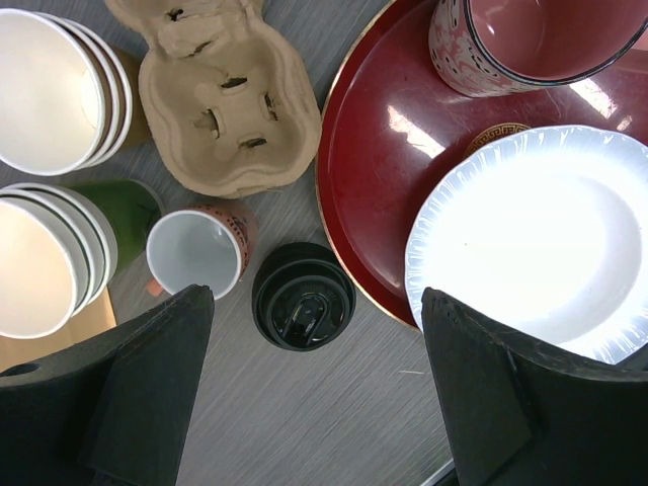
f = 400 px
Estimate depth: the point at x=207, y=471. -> 45.2 cm
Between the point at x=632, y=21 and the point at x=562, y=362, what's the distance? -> 19.5 cm
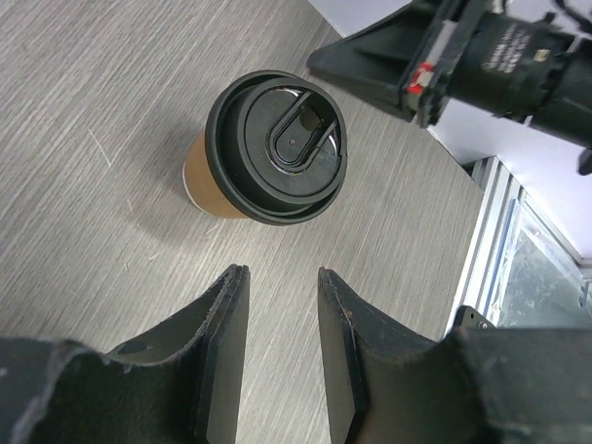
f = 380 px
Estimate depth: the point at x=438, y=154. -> 45.9 cm
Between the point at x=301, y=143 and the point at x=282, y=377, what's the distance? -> 19.8 cm
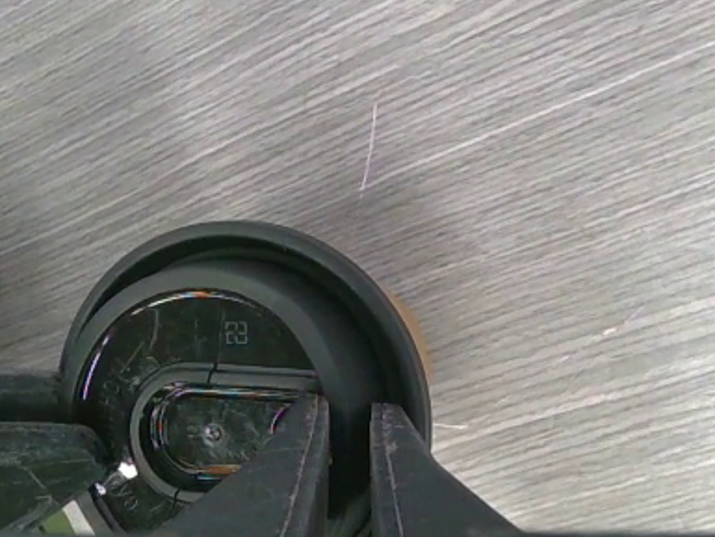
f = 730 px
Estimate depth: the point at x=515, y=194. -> 23.3 cm
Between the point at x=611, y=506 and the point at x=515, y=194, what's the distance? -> 10.4 cm
